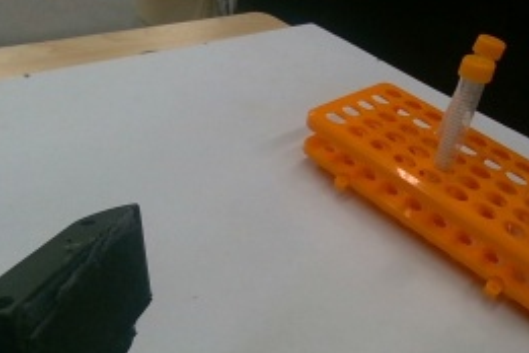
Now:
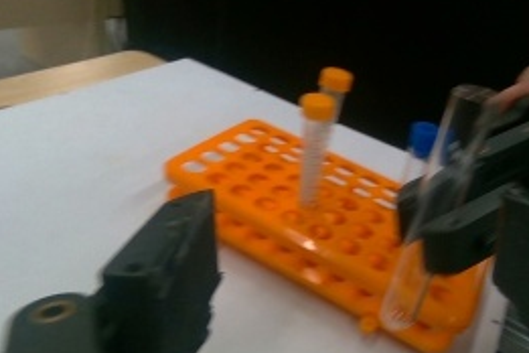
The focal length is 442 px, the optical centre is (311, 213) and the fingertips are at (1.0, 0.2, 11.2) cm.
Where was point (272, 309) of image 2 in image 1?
[397, 260]
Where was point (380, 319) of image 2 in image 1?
[505, 284]
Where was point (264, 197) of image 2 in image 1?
[401, 154]
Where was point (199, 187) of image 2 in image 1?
[340, 137]
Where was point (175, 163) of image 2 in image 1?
[318, 112]
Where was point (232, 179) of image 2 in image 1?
[371, 134]
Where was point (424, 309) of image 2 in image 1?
out of view
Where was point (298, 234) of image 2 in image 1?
[435, 192]
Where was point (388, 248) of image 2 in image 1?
[520, 217]
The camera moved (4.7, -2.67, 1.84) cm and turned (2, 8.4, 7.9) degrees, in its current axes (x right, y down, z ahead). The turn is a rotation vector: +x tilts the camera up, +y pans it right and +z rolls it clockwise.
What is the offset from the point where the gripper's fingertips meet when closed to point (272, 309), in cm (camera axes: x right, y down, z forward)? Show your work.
Same point in image 1: (397, 260)
Lens distortion: small
Without the rotation = (397, 260) rotated by (-2, -8.4, -7.9) degrees = (338, 267)
Disparity in x = 338 - 272 = 66 px
Pixels from centre = 338 - 311 = 27 px
Depth = (focal length × move right - pixels from centre × move ahead) / disparity = (442 × 4.7 - 27 × 1.84) / 66 = (2077.4 - 49.68) / 66 = 2027.72 / 66 = 30.7 cm
Right of the camera = (x - centre x) × depth / focal length = (272 - 311) × 30.7 / 442 = -2.7 cm
Down from the camera = (y - centre y) × depth / focal length = (309 - 213) × 30.7 / 442 = 6.7 cm
Offset = (right, down, depth) - fingertips = (-2.7, 6.7, 30.7) - (1.0, 0.2, 11.2) = (-3.7, 6.5, 19.5) cm
Between the fingers? no
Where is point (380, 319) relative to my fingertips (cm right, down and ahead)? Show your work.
Same point in image 1: (505, 284)
Lens distortion: small
Without the rotation = (505, 284) rotated by (-2, -8.4, -7.9) degrees = (441, 274)
Disparity in x = 441 - 380 = 61 px
Pixels from centre = 441 - 311 = 130 px
Depth = (focal length × move right - pixels from centre × move ahead) / disparity = (442 × 4.7 - 130 × 1.84) / 61 = (2077.4 - 239.2) / 61 = 1838.2 / 61 = 30.1 cm
Right of the camera = (x - centre x) × depth / focal length = (380 - 311) × 30.1 / 442 = 4.7 cm
Down from the camera = (y - centre y) × depth / focal length = (319 - 213) × 30.1 / 442 = 7.2 cm
Offset = (right, down, depth) - fingertips = (4.7, 7.2, 30.1) - (1.0, 0.2, 11.2) = (3.7, 7.0, 18.9) cm
Between the fingers? no
